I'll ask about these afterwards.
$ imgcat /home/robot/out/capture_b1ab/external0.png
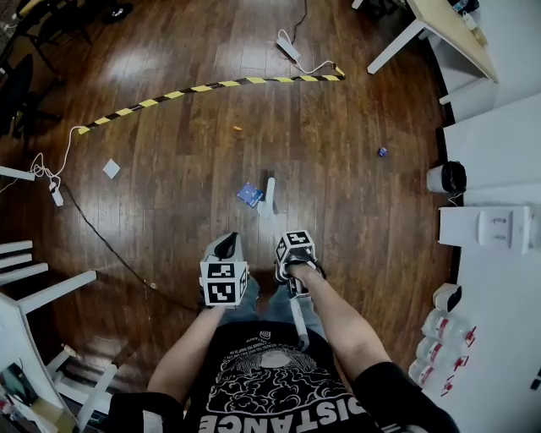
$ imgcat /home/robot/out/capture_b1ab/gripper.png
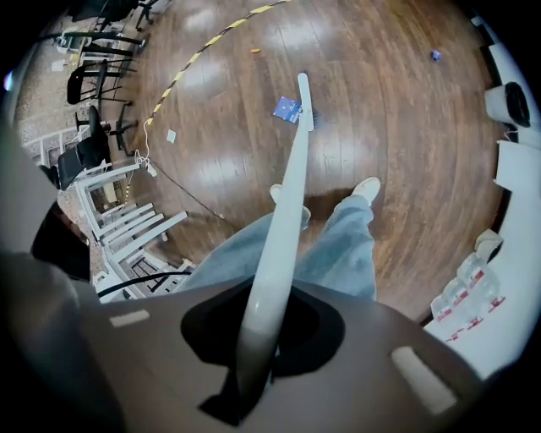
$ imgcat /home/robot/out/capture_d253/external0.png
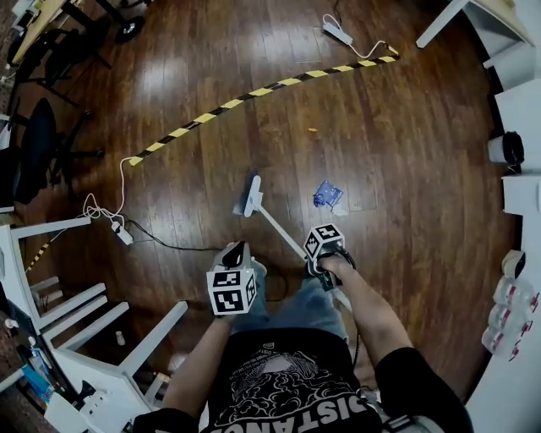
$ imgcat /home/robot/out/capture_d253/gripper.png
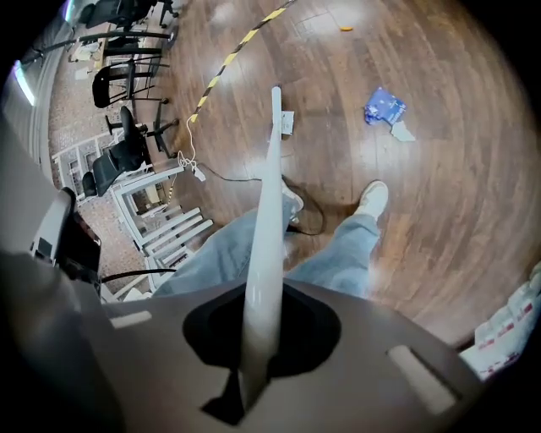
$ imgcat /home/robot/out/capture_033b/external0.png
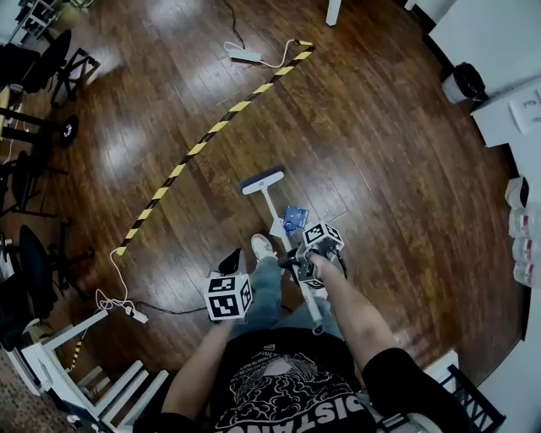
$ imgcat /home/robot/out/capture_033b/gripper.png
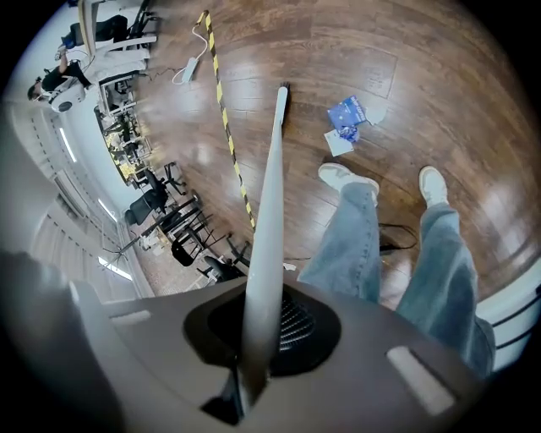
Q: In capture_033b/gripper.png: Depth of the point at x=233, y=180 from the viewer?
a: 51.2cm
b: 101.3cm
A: b: 101.3cm
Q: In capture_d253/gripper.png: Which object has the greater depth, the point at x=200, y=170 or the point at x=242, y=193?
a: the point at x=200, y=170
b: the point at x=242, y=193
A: a: the point at x=200, y=170
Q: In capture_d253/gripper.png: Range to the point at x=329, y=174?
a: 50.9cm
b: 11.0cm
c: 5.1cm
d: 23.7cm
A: a: 50.9cm
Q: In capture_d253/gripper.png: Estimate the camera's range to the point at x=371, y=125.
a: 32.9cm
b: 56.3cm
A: a: 32.9cm
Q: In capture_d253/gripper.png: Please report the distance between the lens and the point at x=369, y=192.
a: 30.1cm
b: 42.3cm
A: b: 42.3cm
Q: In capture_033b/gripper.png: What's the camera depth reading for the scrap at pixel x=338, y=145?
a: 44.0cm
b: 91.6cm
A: a: 44.0cm
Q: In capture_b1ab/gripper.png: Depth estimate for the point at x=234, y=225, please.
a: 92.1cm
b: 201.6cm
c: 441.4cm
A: a: 92.1cm
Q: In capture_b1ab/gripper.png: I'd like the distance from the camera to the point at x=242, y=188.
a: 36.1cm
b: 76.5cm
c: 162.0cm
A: b: 76.5cm
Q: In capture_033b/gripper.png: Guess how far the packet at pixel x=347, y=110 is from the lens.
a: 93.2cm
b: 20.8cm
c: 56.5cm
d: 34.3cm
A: d: 34.3cm
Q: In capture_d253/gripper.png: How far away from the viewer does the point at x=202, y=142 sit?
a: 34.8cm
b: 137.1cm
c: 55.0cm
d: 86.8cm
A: d: 86.8cm
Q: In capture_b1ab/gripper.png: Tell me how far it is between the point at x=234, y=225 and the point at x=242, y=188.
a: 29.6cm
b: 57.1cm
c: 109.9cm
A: a: 29.6cm
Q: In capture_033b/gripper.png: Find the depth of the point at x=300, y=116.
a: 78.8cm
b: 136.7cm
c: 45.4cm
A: c: 45.4cm
